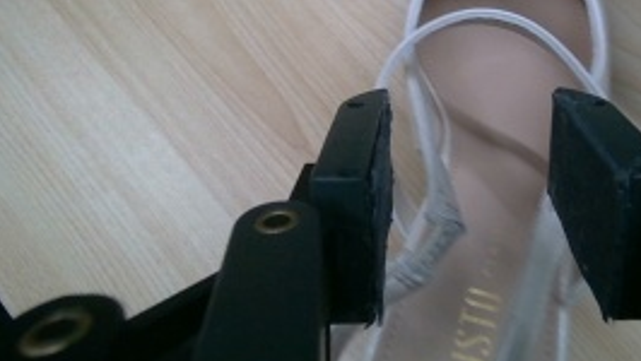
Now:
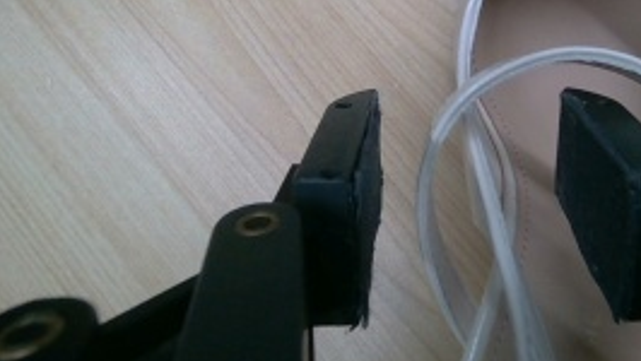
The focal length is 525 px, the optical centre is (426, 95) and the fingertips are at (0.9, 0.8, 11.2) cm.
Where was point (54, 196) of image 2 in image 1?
[76, 161]
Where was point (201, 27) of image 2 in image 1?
[204, 25]
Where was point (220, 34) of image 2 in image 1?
[220, 31]
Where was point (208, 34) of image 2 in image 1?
[210, 31]
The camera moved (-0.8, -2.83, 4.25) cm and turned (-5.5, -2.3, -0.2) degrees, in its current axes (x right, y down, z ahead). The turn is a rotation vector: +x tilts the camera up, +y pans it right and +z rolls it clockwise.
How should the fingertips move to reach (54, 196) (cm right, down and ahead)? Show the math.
In image 1: (76, 161)
Lens distortion: small
Without the rotation = (76, 161) rotated by (5.5, 2.3, 0.2) degrees = (108, 108)
Parallax in y = 108 - 196 = -88 px
Pixels from centre = 108 - 95 = 13 px
Depth = (focal length × move down - pixels from centre × move ahead) / parallax = (525 × (-2.83) - 13 × 4.25) / (-88) = (-1485.75 - 55.25) / (-88) = -1541 / (-88) = 17.5 cm
Right of the camera = (x - centre x) × depth / focal length = (54 - 426) × 17.5 / 525 = -12.4 cm
Down from the camera = (y - centre y) × depth / focal length = (196 - 95) × 17.5 / 525 = 3.4 cm
From the fingertips = (right, down, depth) - fingertips = (-12.4, 3.4, 17.5) - (0.9, 0.8, 11.2) = (-13.3, 2.6, 6.3) cm
Between the fingers? no
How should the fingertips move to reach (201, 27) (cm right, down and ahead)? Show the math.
In image 1: (204, 25)
Lens distortion: small
Without the rotation = (204, 25) rotated by (5.5, 2.3, 0.2) degrees = (225, -26)
Parallax in y = -26 - 27 = -53 px
Pixels from centre = -26 - 95 = -121 px
Depth = (focal length × move down - pixels from centre × move ahead) / parallax = (525 × (-2.83) - (-121) × 4.25) / (-53) = (-1485.75 - (-514.25)) / (-53) = -971.5 / (-53) = 18.3 cm
Right of the camera = (x - centre x) × depth / focal length = (201 - 426) × 18.3 / 525 = -7.8 cm
Down from the camera = (y - centre y) × depth / focal length = (27 - 95) × 18.3 / 525 = -2.4 cm
From the fingertips = (right, down, depth) - fingertips = (-7.8, -2.4, 18.3) - (0.9, 0.8, 11.2) = (-8.7, -3.2, 7.1) cm
Between the fingers? no
